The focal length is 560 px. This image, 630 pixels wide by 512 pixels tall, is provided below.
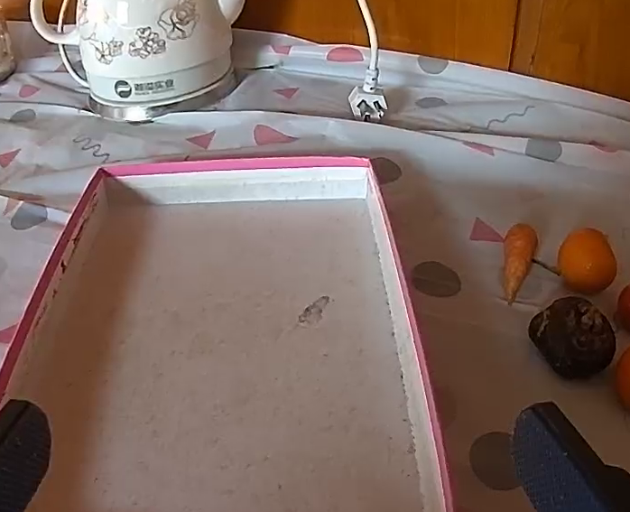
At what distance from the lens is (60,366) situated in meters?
0.258

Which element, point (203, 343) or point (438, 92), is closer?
point (203, 343)

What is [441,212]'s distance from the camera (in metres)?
0.374

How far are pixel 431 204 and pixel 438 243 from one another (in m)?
0.043

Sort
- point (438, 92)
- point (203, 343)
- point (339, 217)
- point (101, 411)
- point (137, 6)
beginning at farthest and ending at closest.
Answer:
point (438, 92) → point (137, 6) → point (339, 217) → point (203, 343) → point (101, 411)

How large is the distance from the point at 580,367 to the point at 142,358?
22.3 centimetres

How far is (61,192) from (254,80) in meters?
0.241

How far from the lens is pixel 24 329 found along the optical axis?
0.245 m

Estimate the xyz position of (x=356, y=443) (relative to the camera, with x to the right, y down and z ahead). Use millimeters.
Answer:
(19, 82, 233)

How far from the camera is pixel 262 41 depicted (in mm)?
565

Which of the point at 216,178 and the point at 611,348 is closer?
the point at 611,348

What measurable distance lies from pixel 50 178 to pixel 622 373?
0.417 m

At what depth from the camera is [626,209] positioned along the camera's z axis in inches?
15.18

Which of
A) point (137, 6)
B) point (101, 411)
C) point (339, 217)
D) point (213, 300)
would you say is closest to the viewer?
point (101, 411)

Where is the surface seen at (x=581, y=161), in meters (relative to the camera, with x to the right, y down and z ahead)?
(0.217, -0.075, 0.408)

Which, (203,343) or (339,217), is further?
(339,217)

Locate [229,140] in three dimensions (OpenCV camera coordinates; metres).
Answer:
(-0.067, -0.092, 0.431)

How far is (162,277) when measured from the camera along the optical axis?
1.031 feet

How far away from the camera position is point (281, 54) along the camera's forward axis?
555mm

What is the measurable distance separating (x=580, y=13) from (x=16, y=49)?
0.686 metres

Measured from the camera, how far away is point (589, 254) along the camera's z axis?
0.305 metres

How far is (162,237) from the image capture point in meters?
0.343

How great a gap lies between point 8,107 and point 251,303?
16.18 inches
